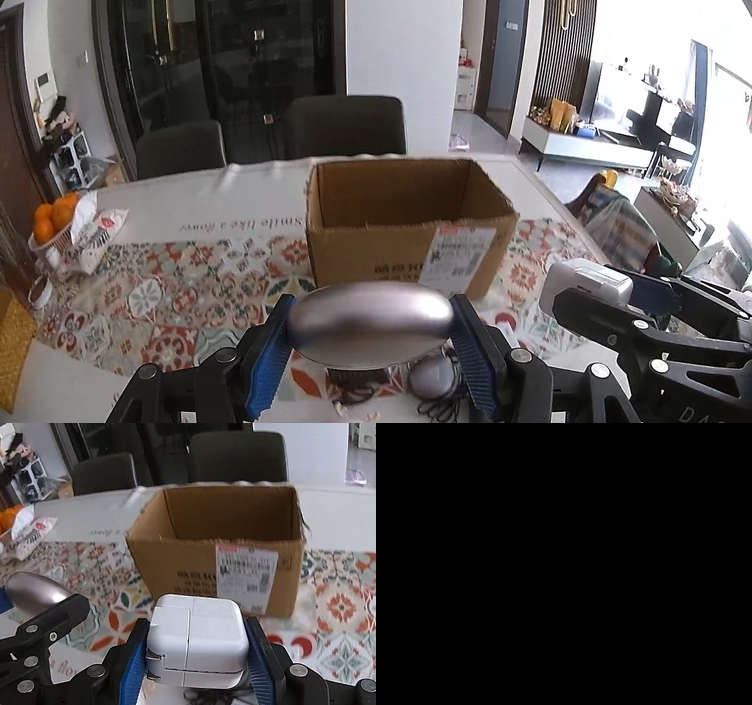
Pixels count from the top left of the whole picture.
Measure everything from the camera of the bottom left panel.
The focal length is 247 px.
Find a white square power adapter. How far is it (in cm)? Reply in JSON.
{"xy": [198, 640], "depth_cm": 9.5}
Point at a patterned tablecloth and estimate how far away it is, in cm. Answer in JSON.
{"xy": [372, 606], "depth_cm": 33.6}
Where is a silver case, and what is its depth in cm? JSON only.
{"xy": [35, 594], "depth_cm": 13.8}
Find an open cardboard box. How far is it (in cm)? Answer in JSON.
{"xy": [216, 558], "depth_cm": 30.3}
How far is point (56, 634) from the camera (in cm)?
11.6
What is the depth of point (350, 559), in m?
0.420
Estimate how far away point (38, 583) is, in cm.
14.0
